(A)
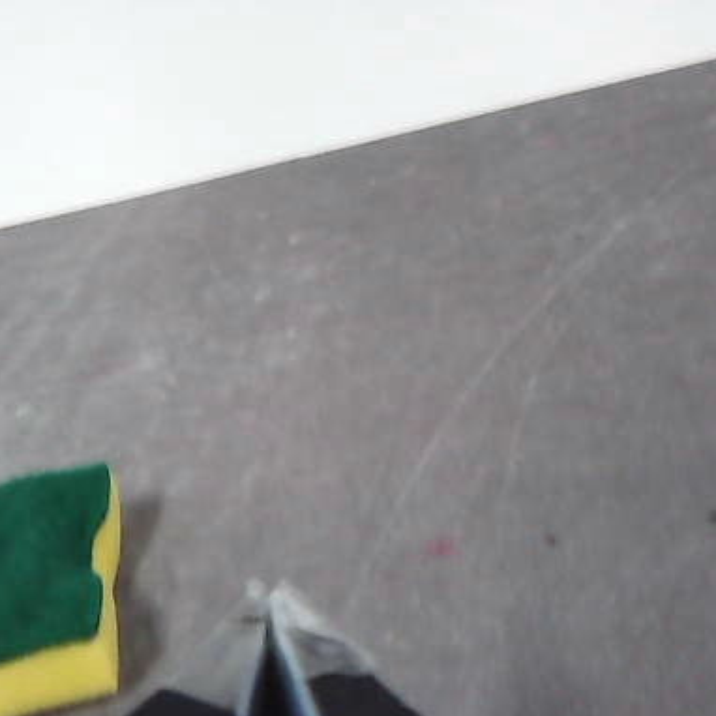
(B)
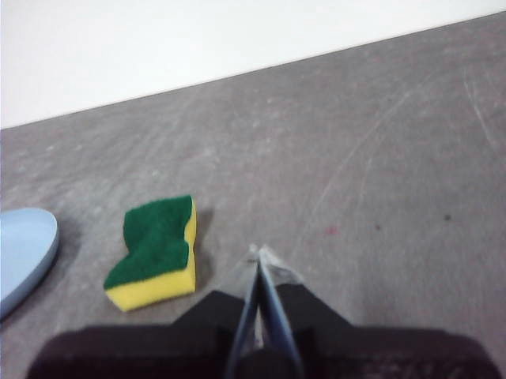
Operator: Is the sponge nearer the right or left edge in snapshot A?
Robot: left
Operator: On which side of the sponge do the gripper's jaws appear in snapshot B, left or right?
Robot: right
